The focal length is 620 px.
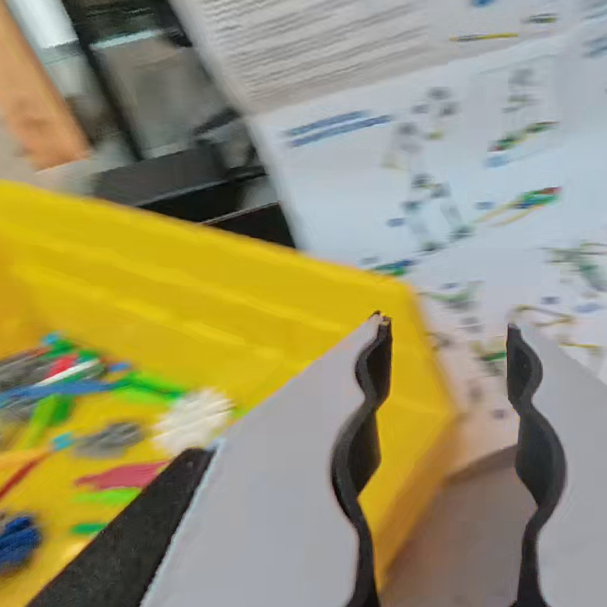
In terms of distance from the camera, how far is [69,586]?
7.8 centimetres

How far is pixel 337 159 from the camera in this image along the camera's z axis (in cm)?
41.1

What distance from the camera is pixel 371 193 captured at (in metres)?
0.420

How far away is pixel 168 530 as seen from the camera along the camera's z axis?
0.278 ft

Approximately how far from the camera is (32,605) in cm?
7.7

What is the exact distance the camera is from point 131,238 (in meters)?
0.304
